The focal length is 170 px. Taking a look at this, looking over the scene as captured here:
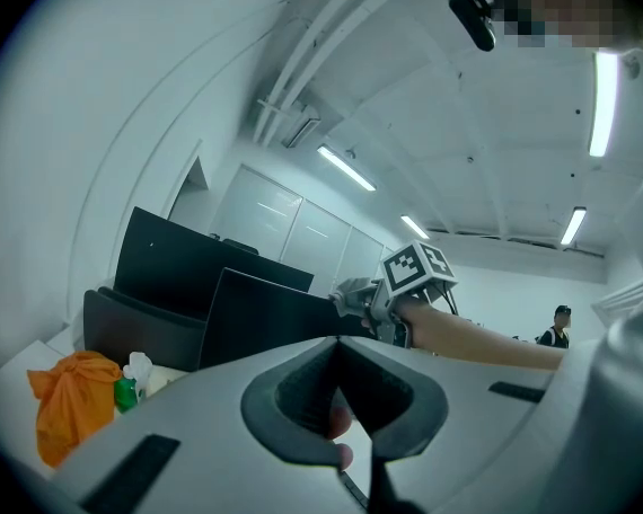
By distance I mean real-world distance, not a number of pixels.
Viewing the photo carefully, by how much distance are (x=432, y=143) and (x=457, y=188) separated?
122.3 cm

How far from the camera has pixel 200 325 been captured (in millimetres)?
360

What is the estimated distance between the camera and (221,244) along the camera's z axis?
467 mm

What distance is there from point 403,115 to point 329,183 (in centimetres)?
174.5

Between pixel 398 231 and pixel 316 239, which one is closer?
pixel 316 239

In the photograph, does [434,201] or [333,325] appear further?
[434,201]

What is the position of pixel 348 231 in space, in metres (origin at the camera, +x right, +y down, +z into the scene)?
(0.547, -0.531, 3.493)

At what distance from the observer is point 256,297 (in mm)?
275

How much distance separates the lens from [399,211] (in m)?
4.30

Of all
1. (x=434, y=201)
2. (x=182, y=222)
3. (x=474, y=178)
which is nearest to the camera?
(x=182, y=222)

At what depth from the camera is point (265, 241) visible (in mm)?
2714

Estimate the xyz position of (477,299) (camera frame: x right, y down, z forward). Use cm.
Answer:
(381.0, 106.5, 318.0)

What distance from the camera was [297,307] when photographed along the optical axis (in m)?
0.30

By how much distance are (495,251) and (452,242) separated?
47.53 inches

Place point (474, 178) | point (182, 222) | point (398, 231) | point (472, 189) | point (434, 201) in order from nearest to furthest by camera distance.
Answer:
point (182, 222), point (474, 178), point (472, 189), point (434, 201), point (398, 231)

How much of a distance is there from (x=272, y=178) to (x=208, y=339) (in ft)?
9.36

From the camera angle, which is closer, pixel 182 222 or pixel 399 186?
pixel 182 222

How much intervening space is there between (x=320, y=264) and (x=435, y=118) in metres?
3.03

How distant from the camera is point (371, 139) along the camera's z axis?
7.418 feet

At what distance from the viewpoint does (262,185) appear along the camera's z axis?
2.58 metres

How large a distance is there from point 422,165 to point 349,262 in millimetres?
2416

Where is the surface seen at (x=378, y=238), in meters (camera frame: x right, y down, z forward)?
(1.372, -0.453, 3.967)

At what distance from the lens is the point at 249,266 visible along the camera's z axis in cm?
52.2
